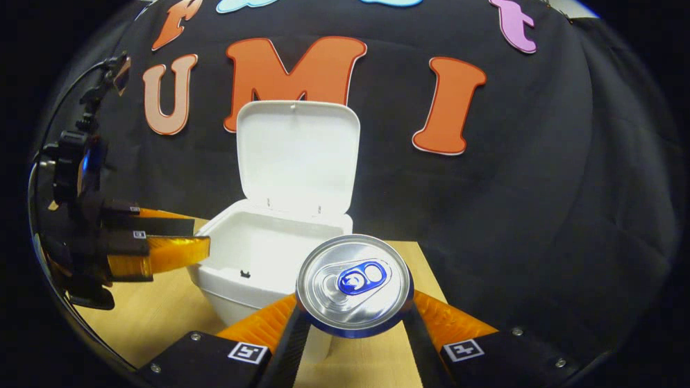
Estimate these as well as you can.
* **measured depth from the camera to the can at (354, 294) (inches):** 4.5
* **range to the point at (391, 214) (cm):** 66.2
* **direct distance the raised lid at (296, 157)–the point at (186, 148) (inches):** 19.8
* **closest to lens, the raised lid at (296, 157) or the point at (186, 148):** raised lid at (296, 157)
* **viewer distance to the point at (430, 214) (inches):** 25.8
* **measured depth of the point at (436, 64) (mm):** 410
